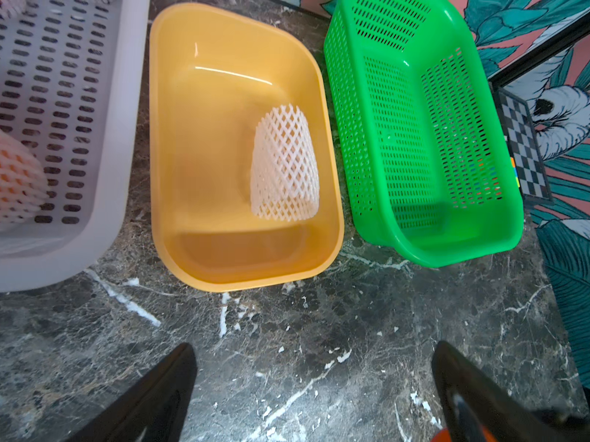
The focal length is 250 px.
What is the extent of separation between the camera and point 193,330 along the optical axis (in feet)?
0.775

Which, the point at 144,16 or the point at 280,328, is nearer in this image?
the point at 144,16

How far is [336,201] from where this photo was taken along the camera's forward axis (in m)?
0.248

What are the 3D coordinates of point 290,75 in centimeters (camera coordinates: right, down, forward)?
(-0.5, -16.5, 29.6)

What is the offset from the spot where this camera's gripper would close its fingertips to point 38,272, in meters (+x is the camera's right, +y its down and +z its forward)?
(-0.125, -0.026, 0.028)

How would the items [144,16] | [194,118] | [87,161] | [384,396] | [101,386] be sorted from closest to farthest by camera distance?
[144,16] < [101,386] < [87,161] < [194,118] < [384,396]

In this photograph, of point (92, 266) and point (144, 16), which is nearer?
point (144, 16)

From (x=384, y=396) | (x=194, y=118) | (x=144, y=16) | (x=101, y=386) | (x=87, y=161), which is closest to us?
(x=144, y=16)

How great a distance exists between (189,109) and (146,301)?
0.602ft

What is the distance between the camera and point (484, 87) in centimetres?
35.8

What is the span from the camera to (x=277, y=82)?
310 mm

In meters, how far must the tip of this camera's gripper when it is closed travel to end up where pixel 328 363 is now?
0.211

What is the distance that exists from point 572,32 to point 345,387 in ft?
2.647

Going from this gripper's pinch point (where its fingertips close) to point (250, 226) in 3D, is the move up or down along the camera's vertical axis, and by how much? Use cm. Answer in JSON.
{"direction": "up", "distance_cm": 4.3}

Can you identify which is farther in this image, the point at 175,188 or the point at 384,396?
the point at 384,396

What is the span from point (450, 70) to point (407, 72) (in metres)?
0.074

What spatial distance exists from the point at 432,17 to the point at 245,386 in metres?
0.544

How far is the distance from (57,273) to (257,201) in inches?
6.10

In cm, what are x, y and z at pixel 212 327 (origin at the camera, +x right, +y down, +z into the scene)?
(-7.7, 9.4, 24.3)

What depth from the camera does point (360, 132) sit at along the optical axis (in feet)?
0.915

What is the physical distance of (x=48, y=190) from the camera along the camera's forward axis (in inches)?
8.14

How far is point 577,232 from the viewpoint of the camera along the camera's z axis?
1.697 ft

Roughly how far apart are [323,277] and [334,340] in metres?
0.068

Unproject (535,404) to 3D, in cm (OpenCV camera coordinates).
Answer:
(41.3, 29.5, 40.6)

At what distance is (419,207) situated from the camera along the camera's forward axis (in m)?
0.383

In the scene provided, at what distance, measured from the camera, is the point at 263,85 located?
31.0cm

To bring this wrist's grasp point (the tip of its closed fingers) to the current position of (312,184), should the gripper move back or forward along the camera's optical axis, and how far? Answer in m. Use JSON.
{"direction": "forward", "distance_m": 0.155}
